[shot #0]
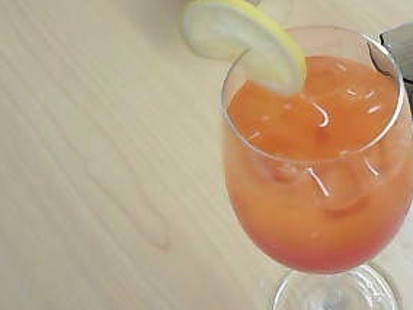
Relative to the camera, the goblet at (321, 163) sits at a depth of 21.9 cm.
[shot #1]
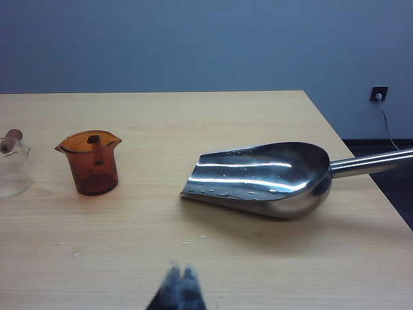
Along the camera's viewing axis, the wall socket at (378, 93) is 185.3 cm out.
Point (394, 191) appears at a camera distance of 161.3 cm.
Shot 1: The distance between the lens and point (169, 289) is 8.6 cm.
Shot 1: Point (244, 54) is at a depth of 170.0 cm.
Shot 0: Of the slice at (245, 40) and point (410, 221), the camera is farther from point (410, 221).
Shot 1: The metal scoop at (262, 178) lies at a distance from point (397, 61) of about 180.5 cm.
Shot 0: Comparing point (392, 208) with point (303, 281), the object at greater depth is point (303, 281).
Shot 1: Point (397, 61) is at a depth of 175.8 cm.
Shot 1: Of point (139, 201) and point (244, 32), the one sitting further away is point (244, 32).
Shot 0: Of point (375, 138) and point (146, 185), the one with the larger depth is point (146, 185).
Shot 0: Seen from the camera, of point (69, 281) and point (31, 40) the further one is point (31, 40).
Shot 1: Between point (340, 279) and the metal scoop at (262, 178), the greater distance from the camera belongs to the metal scoop at (262, 178).
